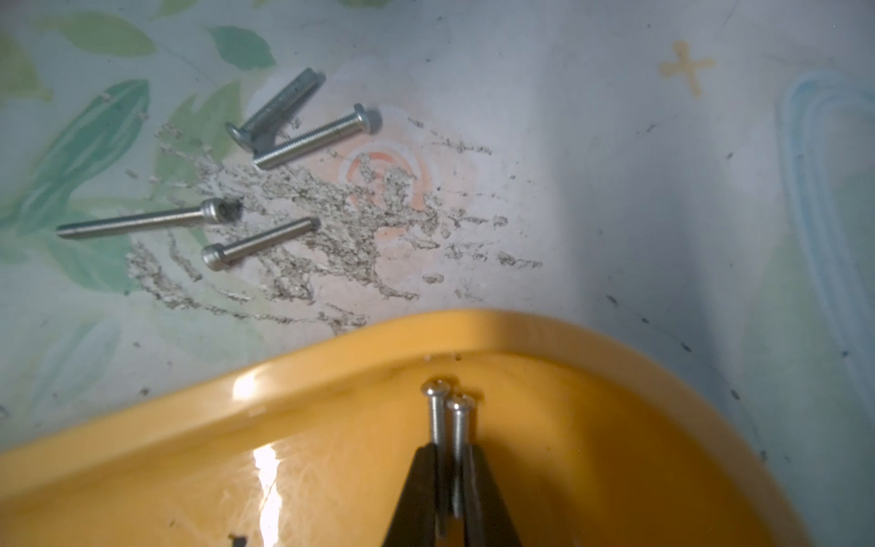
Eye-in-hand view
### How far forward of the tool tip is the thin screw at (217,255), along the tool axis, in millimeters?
Close to 32 mm.

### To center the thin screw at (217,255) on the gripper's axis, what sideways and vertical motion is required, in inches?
Go 3.0 in to the left and 2.0 in up.

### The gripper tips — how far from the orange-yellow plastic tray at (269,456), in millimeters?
56 mm, roughly.

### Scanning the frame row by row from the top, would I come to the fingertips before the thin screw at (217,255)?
No.

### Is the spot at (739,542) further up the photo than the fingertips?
No.

